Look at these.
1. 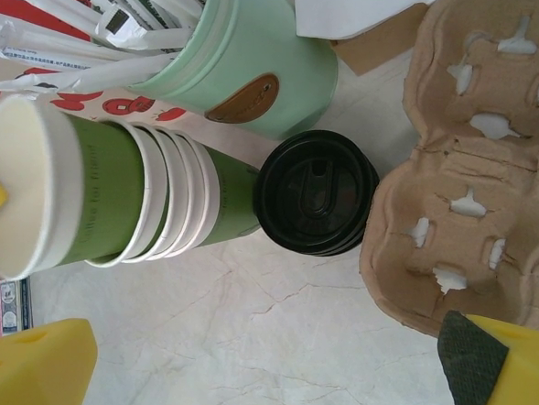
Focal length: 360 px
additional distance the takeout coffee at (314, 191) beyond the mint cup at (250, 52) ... 7.4 centimeters
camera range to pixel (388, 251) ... 24.1 centimeters
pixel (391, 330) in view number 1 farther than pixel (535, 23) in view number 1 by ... 5.0 centimeters
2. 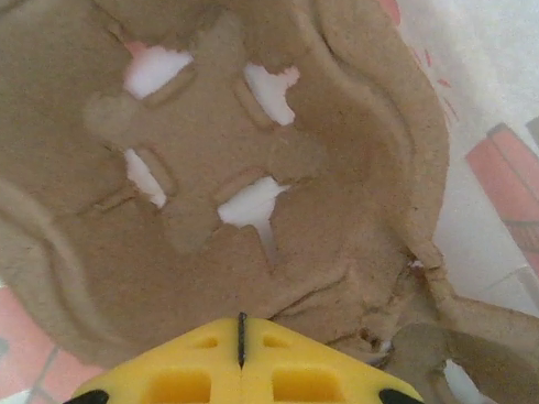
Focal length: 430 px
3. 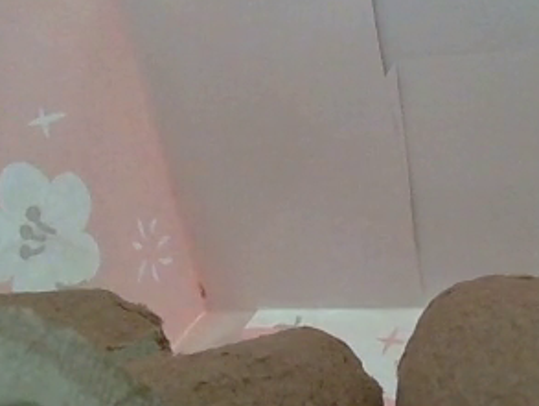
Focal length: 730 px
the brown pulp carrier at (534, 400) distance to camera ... 6.3 centimeters
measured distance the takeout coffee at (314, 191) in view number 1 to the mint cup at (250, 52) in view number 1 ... 11.7 centimeters
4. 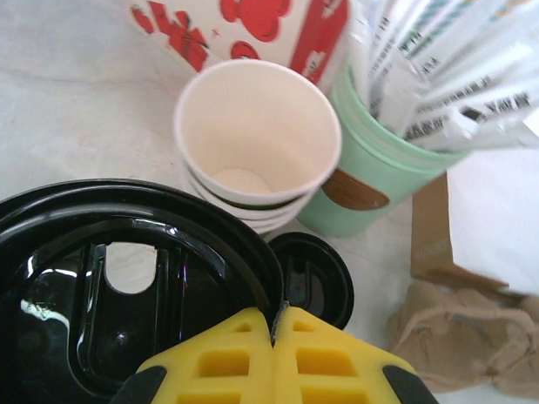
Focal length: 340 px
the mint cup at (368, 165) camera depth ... 22.6 centimeters
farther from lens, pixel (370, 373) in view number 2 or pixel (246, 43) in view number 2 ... pixel (246, 43) in view number 2
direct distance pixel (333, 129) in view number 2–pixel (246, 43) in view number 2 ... 3.9 centimeters
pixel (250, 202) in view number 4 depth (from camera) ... 16.8 centimeters
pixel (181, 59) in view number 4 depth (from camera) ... 37.1 centimeters
